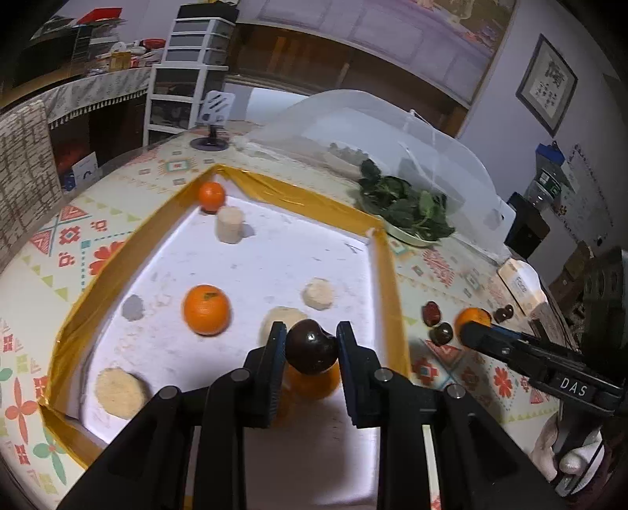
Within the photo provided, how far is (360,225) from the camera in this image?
0.31m

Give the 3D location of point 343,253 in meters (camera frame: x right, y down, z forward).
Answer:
(0.038, -0.015, 0.291)

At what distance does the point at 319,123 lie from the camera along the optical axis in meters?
0.45

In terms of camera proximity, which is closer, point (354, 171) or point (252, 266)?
point (252, 266)

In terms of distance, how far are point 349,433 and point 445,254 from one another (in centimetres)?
37.8

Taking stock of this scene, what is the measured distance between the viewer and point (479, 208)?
18.73 inches

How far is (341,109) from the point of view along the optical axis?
1.475ft

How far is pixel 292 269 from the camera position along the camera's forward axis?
0.801 ft

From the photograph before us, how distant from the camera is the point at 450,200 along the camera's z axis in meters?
0.43

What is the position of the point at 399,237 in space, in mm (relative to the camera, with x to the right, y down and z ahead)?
(140, -46, 367)

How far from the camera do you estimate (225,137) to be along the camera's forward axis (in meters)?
0.45

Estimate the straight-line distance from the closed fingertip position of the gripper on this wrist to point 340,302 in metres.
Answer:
0.11

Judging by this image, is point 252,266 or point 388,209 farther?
point 388,209

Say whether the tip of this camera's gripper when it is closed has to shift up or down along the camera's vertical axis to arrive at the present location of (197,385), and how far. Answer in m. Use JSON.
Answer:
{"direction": "down", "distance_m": 0.046}

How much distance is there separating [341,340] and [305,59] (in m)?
1.64

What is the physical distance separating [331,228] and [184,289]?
200 millimetres

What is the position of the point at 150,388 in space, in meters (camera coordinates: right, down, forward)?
(-0.108, 0.082, 0.120)

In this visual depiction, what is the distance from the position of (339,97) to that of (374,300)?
44.6 cm

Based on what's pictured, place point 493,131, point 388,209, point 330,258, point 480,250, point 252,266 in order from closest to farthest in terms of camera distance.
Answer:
1. point 252,266
2. point 330,258
3. point 388,209
4. point 480,250
5. point 493,131

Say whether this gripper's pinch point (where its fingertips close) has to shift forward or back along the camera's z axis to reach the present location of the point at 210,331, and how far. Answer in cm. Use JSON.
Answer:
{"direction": "forward", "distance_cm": 2.4}

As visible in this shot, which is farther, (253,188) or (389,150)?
(389,150)

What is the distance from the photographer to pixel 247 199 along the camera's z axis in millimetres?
295

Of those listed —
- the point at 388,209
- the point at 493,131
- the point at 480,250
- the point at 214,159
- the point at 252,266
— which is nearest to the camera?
the point at 252,266

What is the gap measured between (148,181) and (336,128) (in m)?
0.39

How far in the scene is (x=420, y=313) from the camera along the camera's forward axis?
0.27 m

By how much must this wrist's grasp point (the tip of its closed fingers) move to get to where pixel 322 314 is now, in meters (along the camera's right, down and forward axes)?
(0.010, 0.009, 0.087)

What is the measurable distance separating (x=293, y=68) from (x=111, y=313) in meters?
1.63
